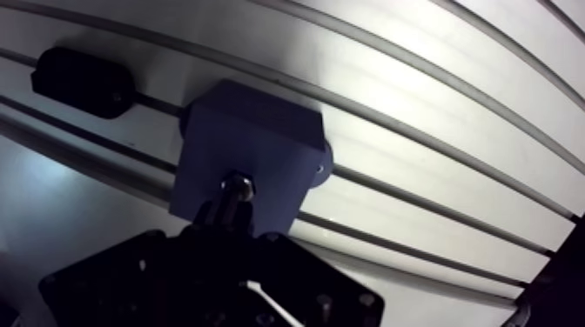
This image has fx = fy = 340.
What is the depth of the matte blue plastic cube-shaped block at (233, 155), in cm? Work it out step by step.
Real span ~ 7.4 cm
Edges: (183, 144), (314, 174)
Apparent span = sqrt((314 - 183)**2 + (174 - 144)**2) = 134 px
Distance = focal length * real span / apparent span = 340 * 7.4 / 134 = 18.8 cm
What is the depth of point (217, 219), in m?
0.15
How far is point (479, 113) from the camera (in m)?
0.23
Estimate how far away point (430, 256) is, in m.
0.30
